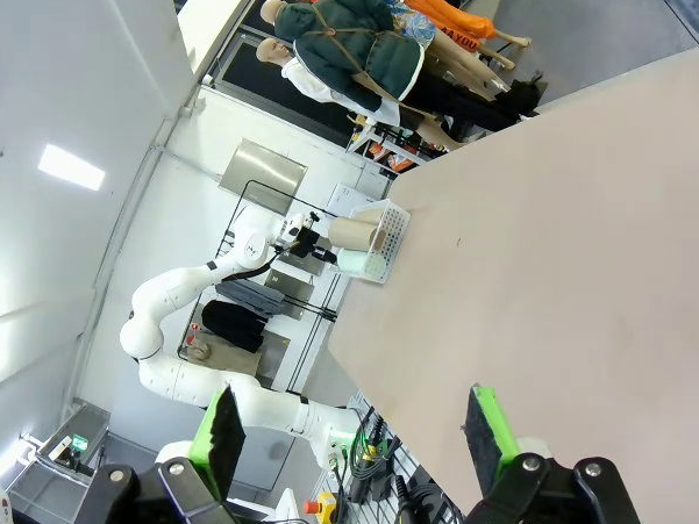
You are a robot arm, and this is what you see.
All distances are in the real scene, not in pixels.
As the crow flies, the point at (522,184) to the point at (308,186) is 156.9 in.
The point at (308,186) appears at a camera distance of 176.4 in.
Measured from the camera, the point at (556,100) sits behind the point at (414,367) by 54.4 in.
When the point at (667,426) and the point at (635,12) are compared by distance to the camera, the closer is the point at (667,426).
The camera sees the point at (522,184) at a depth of 24.5 in.
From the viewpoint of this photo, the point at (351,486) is 37.9 in away.
